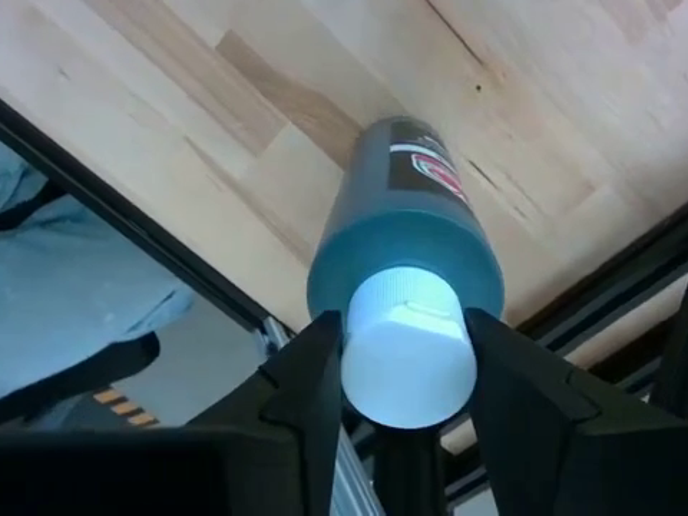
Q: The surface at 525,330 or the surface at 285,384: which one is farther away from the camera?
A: the surface at 525,330
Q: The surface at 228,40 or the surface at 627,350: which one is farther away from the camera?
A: the surface at 627,350
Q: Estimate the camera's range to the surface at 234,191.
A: 25.3cm
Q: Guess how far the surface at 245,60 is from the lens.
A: 22.3cm
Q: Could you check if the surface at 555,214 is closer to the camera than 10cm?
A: no
